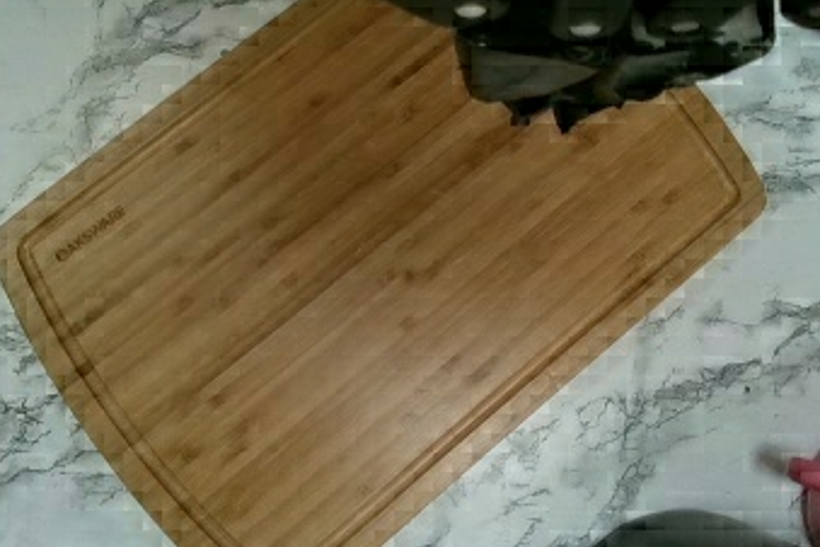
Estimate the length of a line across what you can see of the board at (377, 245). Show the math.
Physical span ≈ 29.6 cm
Endpoints: (223, 57), (522, 422)
Apparent span = √((522 − 223)² + (422 − 57)²) = 472 px
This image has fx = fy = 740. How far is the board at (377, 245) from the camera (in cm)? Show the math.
Depth = focal length × physical span / apparent span = 740 × 29.6 / 472 = 46.4 cm
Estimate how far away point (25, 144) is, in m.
0.489
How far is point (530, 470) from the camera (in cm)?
45.0
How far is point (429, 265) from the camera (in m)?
0.456
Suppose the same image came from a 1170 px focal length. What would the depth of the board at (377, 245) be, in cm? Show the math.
Depth = focal length × physical span / apparent span = 1170 × 29.6 / 472 = 73.4 cm
